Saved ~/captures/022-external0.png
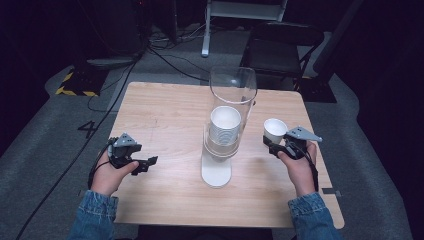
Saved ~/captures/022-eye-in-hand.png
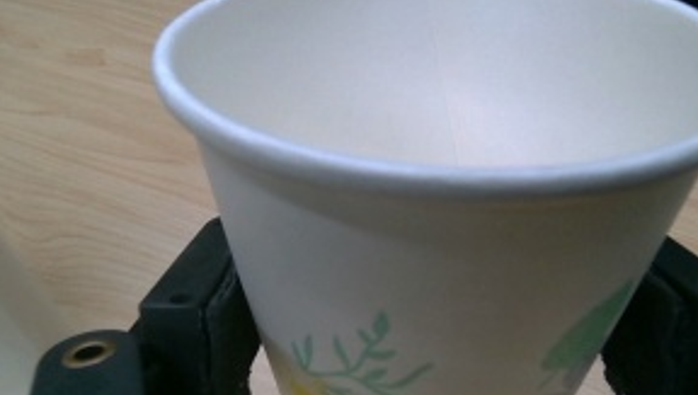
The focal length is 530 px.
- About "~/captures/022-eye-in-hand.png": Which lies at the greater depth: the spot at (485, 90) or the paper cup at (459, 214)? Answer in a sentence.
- Measured from the camera, the farther of the spot at (485, 90) and the paper cup at (459, 214) is the spot at (485, 90).
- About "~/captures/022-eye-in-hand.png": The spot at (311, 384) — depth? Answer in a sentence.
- In camera coordinates, the spot at (311, 384) has a depth of 3 in.
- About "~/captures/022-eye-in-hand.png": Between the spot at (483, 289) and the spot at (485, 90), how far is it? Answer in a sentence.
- The straight-line distance between the spot at (485, 90) and the spot at (483, 289) is 2 in.
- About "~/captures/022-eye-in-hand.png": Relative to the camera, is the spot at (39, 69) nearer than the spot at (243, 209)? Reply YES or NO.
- NO
